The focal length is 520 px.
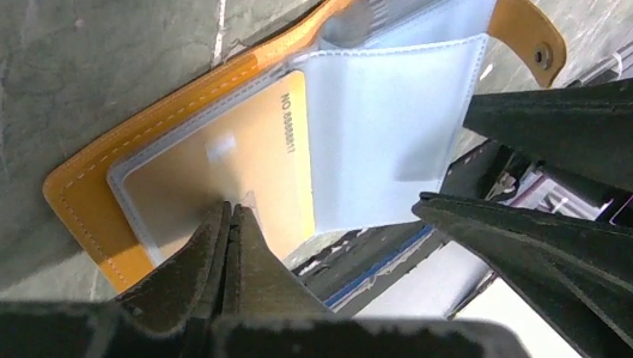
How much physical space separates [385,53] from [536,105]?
0.06 metres

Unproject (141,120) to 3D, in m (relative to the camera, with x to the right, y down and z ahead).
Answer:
(-0.040, -0.013, 0.113)

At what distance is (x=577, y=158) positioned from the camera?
7.22 inches

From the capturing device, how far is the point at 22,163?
0.323ft

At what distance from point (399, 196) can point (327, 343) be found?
165 mm

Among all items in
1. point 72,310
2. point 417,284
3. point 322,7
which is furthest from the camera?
point 417,284

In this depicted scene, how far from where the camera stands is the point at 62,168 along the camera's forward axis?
10.5 cm

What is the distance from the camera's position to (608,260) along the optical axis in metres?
0.14

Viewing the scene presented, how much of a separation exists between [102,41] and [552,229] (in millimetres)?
124

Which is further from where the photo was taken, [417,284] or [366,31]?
[417,284]

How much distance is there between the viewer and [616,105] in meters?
0.16

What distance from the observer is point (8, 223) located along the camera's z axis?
0.10 m

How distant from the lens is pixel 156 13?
0.328 feet

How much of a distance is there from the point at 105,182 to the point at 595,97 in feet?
0.46

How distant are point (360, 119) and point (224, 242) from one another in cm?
6.6

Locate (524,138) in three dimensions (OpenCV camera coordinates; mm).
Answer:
(70, -14, 184)

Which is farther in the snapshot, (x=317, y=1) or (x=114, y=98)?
(x=317, y=1)

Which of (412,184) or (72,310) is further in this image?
(412,184)

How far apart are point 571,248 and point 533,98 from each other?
5.0cm

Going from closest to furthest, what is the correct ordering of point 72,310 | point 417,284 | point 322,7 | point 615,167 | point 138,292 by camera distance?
point 72,310 < point 138,292 < point 322,7 < point 615,167 < point 417,284

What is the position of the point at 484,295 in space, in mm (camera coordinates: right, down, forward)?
(291, 203, 961)

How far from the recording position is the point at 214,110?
125 mm

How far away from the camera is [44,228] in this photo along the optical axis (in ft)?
0.38
